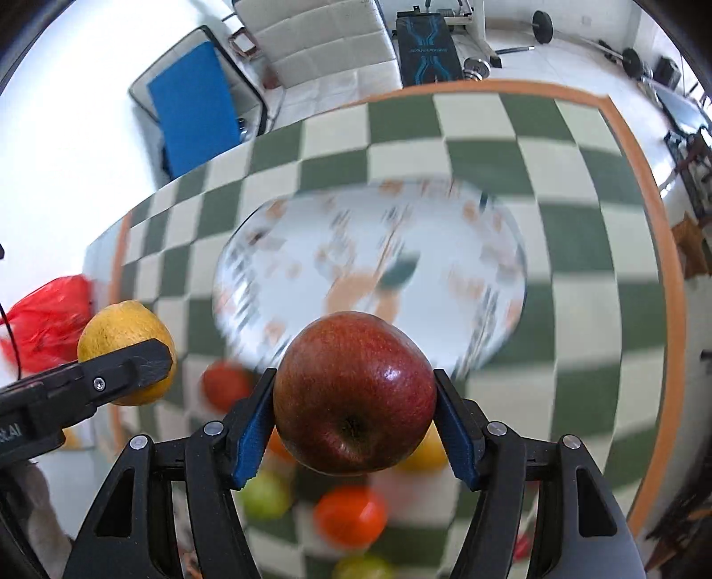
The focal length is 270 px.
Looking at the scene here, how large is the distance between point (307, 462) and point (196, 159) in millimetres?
941

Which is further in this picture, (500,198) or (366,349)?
(500,198)

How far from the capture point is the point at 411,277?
21.5 cm

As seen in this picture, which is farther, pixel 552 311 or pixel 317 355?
pixel 552 311

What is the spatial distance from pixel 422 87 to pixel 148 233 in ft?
1.530

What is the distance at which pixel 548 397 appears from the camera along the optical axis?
17.4 cm

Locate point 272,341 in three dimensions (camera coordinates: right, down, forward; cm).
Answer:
(-7.4, 3.6, 23.9)

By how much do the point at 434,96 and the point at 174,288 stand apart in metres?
0.401

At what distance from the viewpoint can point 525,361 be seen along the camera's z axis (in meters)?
0.185

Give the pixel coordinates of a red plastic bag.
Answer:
(45, 321)

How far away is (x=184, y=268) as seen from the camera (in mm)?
310

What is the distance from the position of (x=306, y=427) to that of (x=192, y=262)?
310 mm

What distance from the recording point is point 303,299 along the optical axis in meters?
0.241

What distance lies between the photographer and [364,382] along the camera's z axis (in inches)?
3.07

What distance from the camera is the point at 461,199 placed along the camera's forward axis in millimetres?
197

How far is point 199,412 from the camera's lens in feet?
0.899

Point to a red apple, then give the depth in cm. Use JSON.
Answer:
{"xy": [355, 399], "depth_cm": 7.7}

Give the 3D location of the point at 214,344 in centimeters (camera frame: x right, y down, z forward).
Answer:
(-15.6, 4.8, 27.6)

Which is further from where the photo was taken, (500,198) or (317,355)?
(500,198)
